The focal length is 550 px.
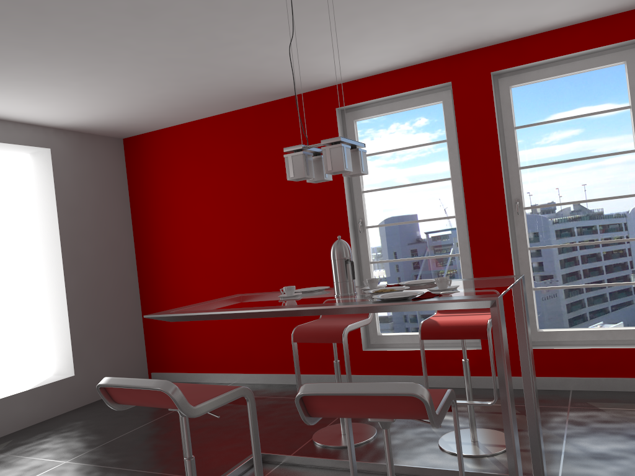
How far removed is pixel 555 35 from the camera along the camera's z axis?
3944 millimetres

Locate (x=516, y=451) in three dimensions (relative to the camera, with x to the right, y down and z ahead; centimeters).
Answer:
(71, 76, 196)

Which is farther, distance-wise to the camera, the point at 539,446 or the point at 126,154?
the point at 126,154

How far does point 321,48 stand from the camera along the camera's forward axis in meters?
3.80

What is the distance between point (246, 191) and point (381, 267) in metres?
1.47

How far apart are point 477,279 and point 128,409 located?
3448 millimetres

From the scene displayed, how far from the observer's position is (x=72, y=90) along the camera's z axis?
4.12m

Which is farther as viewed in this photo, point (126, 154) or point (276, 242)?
point (126, 154)

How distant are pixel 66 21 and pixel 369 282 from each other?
214 cm

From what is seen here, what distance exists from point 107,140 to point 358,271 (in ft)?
9.77

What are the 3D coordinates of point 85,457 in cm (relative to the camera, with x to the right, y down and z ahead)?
(-157, 148, 371)

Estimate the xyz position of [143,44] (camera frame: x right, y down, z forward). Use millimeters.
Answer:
(-1073, -1195, 3391)

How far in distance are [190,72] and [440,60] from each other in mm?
1928

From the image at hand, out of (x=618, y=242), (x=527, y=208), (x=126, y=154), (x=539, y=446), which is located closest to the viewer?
(x=539, y=446)

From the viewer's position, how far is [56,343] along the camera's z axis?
16.9 ft

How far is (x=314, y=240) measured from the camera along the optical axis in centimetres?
489

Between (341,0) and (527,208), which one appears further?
(527,208)

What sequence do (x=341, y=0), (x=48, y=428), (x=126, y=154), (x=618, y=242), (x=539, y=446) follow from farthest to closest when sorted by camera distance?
(x=126, y=154) → (x=48, y=428) → (x=618, y=242) → (x=341, y=0) → (x=539, y=446)

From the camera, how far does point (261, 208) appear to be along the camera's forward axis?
5123 mm

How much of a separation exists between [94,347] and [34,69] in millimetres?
2740

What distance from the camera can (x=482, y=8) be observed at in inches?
135

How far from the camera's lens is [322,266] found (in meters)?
4.86

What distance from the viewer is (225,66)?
3.95m
